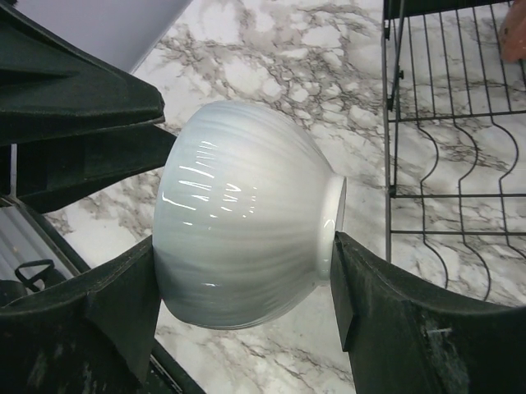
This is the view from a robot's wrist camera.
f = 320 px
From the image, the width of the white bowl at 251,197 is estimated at 7.1 cm.
